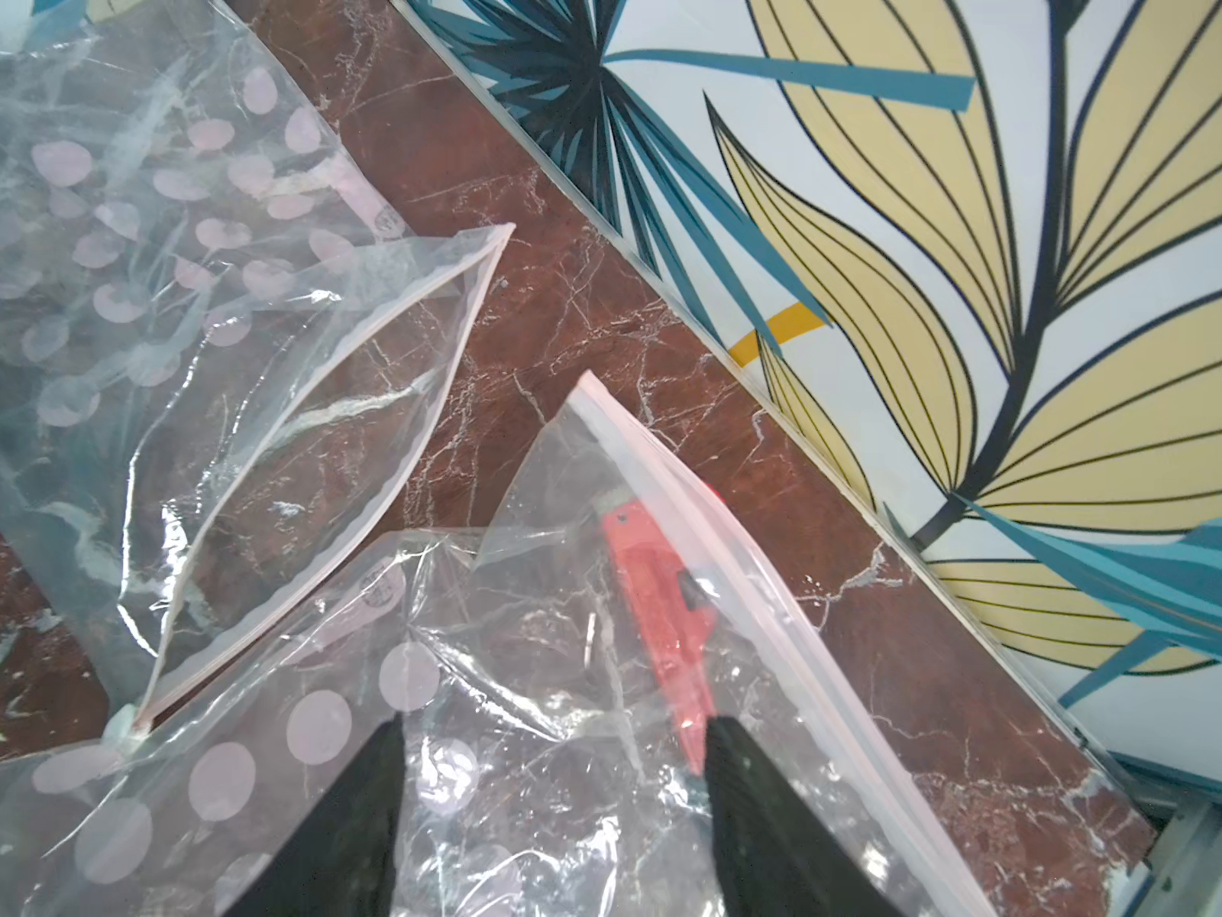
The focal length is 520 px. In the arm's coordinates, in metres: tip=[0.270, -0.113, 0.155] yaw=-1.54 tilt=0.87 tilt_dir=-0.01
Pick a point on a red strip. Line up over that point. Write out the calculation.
Red strip: pixel (660, 604)
Spot straight below the gripper: (542, 712)
Gap right in the picture: about 0.051 m
Gap up in the picture: about 0.042 m
Picture right, in the arm's axes = (cos(yaw), sin(yaw)) = (cos(-1.54), sin(-1.54)) = (0.031, -1.000)
Picture up, in the arm's axes = (-sin(yaw), cos(yaw)) = (1.000, 0.031)
Move = gap right * picture right + gap up * picture up = 0.051 * (0.031, -1.000) + 0.042 * (1.000, 0.031) = (0.044, -0.050) m
Goal = tip + move = (0.270, -0.113) + (0.044, -0.050) = (0.314, -0.163) m
Distance to move = sqrt(0.044^2 + (-0.050)^2) = 0.067 m
Lined up before the move (within 0.02 m)? 0.067 >= 0.02, so no
